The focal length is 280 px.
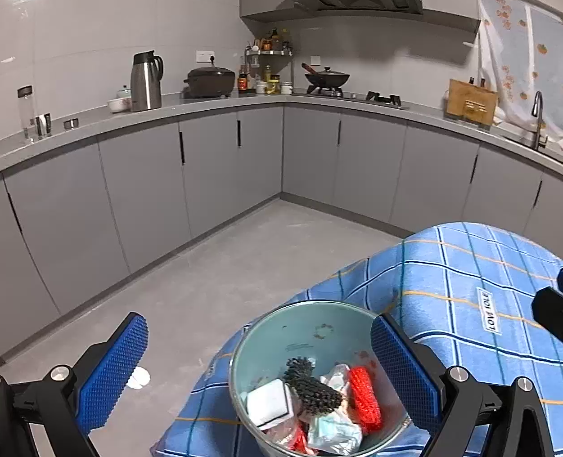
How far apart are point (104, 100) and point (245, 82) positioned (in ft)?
3.825

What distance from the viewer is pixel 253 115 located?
4.999 feet

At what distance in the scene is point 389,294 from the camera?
40.1 centimetres

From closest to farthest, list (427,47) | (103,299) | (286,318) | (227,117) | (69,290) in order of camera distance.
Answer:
(286,318)
(69,290)
(103,299)
(227,117)
(427,47)

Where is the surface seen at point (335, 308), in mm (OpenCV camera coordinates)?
(76, 109, 369)

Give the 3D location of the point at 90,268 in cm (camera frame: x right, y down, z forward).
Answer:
(-78.9, 16.1, 94.5)

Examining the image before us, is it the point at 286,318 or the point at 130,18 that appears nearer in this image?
the point at 286,318

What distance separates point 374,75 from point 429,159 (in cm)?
89.2

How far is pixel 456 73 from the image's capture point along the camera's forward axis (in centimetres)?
144.4

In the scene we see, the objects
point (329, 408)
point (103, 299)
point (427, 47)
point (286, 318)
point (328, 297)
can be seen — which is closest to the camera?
point (329, 408)

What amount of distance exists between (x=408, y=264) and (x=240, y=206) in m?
1.381

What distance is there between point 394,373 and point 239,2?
2.526 metres

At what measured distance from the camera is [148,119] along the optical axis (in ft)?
3.162

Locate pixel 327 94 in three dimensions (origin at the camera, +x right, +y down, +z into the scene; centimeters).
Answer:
(33.2, -93.0, 176.1)

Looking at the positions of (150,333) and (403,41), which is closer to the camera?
(150,333)

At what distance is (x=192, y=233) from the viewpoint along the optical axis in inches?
56.27

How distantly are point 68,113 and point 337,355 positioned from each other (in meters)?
1.622

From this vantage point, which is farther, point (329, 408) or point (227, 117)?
point (227, 117)

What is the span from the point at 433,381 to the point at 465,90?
2019 mm

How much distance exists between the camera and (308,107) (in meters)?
1.648

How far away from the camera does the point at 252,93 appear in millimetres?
1921

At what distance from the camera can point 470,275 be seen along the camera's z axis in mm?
394

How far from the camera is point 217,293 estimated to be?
1215 mm
